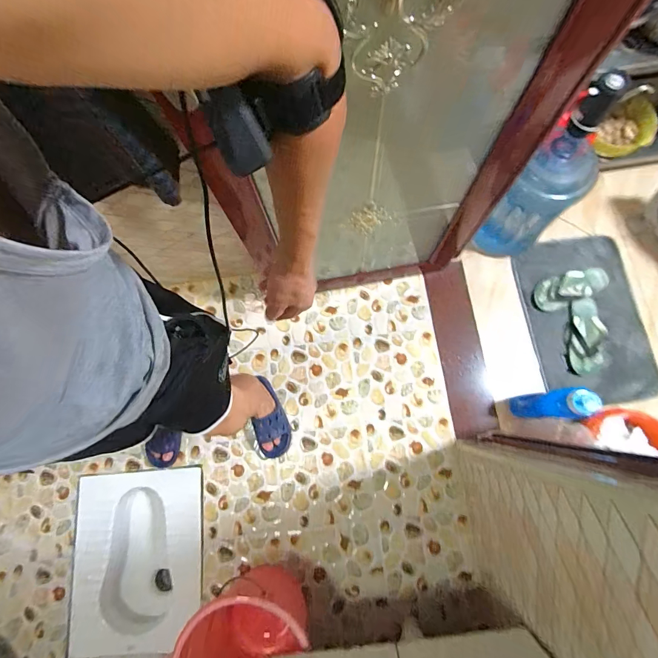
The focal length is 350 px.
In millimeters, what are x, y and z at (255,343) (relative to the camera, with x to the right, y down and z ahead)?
(-262, 51, 1269)

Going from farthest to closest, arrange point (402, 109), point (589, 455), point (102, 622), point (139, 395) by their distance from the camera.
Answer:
1. point (402, 109)
2. point (102, 622)
3. point (589, 455)
4. point (139, 395)

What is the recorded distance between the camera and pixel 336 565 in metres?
1.10

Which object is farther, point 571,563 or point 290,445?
point 290,445

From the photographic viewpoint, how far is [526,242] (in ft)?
3.98

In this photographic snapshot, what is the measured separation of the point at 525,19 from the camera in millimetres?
1104

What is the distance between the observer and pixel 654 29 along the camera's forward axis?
0.87 metres

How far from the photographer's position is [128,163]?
560 mm

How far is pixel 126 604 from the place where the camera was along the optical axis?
1193 mm

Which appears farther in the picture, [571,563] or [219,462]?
[219,462]

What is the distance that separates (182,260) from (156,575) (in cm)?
112.2

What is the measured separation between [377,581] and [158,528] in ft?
2.43

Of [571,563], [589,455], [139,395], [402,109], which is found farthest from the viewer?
[402,109]

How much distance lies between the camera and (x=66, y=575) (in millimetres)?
1111

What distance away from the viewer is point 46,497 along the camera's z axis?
1.17 m

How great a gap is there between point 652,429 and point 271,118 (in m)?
1.23

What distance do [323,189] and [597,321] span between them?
50.80 inches

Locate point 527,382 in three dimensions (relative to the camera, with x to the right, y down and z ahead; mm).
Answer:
(696, 188, 1240)

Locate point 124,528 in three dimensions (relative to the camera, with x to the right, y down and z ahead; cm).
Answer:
(-67.2, 65.4, 116.1)

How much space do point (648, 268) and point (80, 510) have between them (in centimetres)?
215.1

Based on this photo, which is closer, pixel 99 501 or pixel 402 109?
pixel 99 501

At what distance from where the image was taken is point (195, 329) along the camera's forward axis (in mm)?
512

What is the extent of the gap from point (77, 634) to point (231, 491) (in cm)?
59.0
